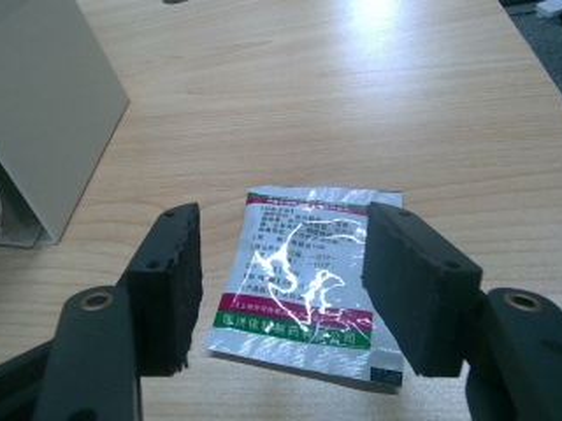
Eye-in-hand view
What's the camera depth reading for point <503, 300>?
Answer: 66 mm
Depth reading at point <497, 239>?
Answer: 157 mm
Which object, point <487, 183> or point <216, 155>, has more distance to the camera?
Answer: point <216, 155>
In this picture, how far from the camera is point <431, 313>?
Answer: 71 mm
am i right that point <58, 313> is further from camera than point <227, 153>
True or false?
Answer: false
